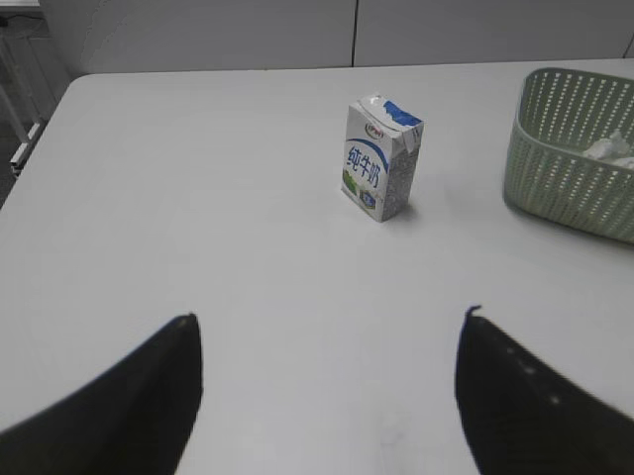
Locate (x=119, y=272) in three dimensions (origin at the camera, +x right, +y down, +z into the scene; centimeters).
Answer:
(-18.2, 4.5, 44.4)

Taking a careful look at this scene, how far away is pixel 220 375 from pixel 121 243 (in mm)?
175

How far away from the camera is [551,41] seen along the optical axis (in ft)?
2.394

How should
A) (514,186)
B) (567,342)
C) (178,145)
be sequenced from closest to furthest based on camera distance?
(567,342), (514,186), (178,145)

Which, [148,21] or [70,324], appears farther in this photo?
[148,21]

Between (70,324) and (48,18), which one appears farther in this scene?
(48,18)

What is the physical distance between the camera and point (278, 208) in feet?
1.659

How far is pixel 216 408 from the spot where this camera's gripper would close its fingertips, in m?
0.272

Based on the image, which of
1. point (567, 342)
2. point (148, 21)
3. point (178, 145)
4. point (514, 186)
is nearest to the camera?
point (567, 342)

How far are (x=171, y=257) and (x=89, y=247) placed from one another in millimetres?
80

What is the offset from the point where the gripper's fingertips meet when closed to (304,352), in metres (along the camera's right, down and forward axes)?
(-0.014, 0.072, 0.271)

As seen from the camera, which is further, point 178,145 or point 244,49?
point 244,49

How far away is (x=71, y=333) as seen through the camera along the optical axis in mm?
399

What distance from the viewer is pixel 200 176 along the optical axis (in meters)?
0.538

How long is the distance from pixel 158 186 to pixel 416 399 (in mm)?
340

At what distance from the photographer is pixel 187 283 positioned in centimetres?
43.6

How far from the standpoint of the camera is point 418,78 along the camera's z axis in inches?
27.27

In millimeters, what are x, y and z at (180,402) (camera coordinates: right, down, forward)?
(-30, 38, 104)

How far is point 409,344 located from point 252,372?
128mm

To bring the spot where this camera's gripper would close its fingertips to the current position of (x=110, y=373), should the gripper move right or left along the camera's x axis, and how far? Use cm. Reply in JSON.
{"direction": "left", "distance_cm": 4.1}

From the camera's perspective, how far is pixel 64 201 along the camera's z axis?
50.7 cm

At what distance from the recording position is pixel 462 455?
340 millimetres

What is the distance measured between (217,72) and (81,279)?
14.75 inches

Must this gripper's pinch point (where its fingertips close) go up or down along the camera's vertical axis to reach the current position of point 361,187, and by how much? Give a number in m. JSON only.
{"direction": "up", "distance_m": 0.068}

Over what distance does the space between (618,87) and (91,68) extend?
662 millimetres

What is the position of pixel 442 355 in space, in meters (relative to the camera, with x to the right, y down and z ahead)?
(0.098, 0.106, 0.391)

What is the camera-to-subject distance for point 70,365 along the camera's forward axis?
1.247 feet
